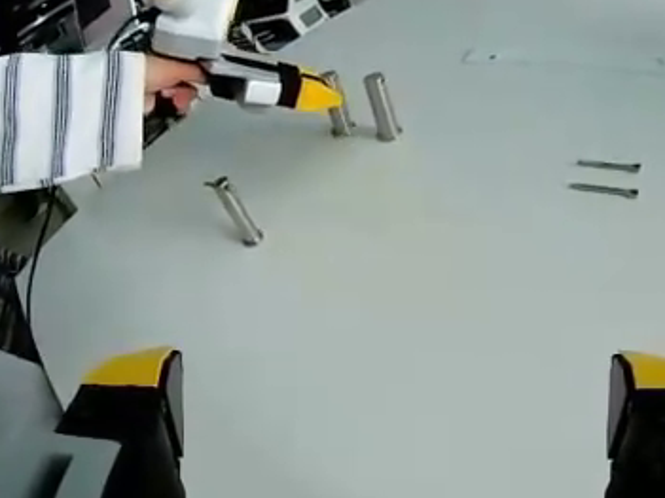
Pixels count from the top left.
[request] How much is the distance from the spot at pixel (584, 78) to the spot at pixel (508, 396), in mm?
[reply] It's about 354 mm.
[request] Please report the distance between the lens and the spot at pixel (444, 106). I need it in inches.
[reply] Roughly 15 in.
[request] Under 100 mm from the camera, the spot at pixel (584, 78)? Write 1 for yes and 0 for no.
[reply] 0
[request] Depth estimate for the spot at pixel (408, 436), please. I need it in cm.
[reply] Estimated at 18 cm.
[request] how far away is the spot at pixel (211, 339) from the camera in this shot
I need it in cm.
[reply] 27 cm or so.
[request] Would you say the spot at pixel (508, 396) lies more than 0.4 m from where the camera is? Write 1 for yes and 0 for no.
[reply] 0
